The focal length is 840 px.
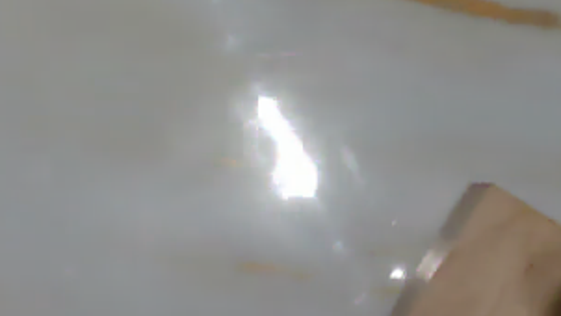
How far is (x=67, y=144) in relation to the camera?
282 mm

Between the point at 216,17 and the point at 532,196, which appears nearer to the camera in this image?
the point at 532,196

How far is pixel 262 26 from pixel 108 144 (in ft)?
0.204

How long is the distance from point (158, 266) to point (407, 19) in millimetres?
112

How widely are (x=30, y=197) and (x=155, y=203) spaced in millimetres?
40

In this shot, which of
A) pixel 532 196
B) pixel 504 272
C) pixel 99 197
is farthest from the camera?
pixel 99 197

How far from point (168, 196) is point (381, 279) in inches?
2.88

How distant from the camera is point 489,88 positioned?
0.262 m

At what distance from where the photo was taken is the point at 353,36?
27.1 centimetres

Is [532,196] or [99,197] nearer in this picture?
[532,196]

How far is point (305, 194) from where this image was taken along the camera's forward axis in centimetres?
26.8

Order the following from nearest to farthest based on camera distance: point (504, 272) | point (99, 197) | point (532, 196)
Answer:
point (504, 272) < point (532, 196) < point (99, 197)

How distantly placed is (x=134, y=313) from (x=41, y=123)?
6.8 cm

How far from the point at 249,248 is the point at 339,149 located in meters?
0.042

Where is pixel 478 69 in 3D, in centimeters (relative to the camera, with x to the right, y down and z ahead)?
(6.3, -2.8, 26.4)

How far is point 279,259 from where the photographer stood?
0.268 metres

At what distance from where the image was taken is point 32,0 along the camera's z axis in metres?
0.288

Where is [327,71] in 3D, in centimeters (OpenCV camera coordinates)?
(1.5, -2.8, 27.1)

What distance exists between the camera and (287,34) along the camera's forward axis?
0.900 ft

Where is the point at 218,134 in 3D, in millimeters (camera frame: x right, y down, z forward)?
(-20, -8, 275)

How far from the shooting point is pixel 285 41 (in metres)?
0.274

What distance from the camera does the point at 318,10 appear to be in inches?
10.76
